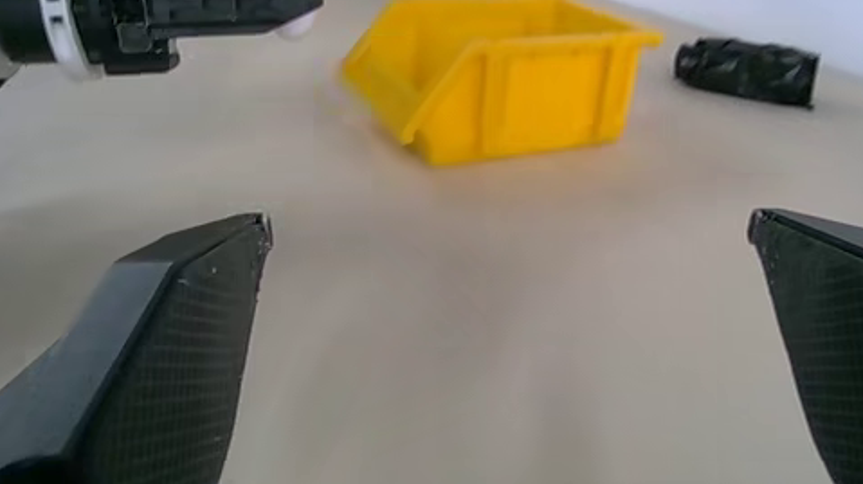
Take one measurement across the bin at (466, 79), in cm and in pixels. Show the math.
Physical size ≈ 18.7 cm
Edges: (348, 82), (635, 76)
Size in the image = √((635 − 348)² + (82 − 76)²) = 287 px
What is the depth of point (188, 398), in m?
0.07
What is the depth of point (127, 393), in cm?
6.1
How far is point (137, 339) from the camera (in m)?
0.06
